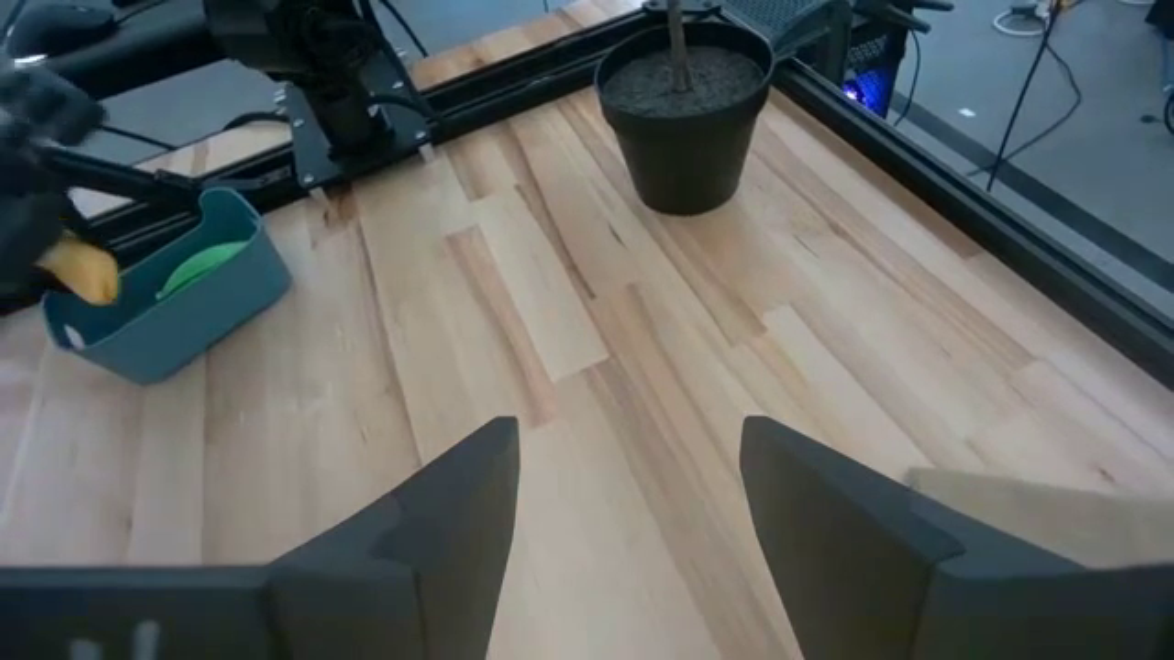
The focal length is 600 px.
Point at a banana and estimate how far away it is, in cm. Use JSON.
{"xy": [83, 272], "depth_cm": 37.7}
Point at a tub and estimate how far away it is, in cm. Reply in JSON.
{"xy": [175, 321], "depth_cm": 40.7}
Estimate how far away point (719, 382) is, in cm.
36.0
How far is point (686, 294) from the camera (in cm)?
40.6
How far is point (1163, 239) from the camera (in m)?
1.359
